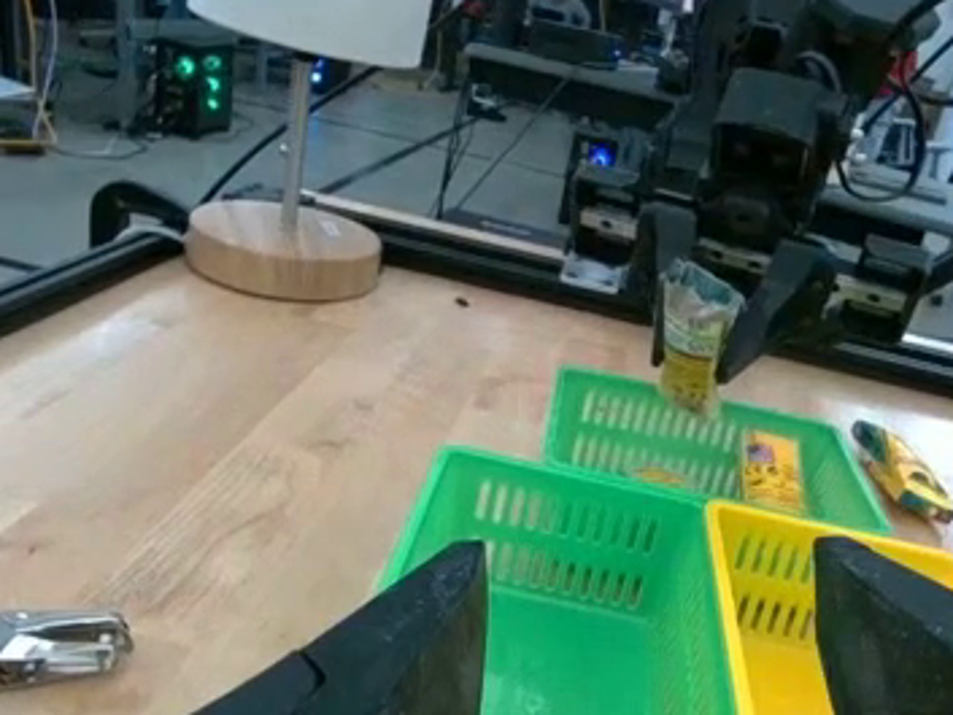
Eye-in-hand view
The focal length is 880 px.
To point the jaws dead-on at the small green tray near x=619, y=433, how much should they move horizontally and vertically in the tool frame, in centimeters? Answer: 1.9 centimeters right, then 11.2 centimeters down
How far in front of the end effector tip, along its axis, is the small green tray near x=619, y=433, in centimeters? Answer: 34.4 centimeters
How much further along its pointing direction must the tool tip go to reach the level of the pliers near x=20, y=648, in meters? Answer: 0.134 meters
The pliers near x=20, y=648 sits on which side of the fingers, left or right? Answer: left
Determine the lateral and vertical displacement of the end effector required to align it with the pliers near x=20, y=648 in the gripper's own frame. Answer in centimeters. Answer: 18.1 centimeters left, then 10.5 centimeters down
